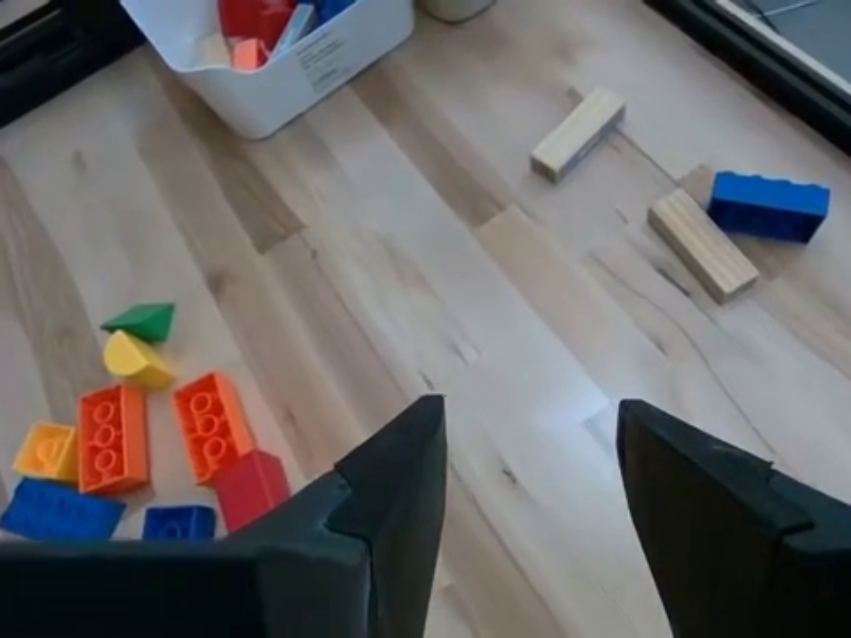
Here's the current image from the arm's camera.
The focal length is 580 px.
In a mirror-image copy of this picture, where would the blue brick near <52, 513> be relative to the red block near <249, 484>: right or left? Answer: right
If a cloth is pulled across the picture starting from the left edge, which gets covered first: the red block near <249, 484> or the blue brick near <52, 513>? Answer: the blue brick
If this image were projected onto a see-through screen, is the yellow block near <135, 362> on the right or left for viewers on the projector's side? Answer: left
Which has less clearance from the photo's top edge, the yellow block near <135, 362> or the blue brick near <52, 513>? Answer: the yellow block
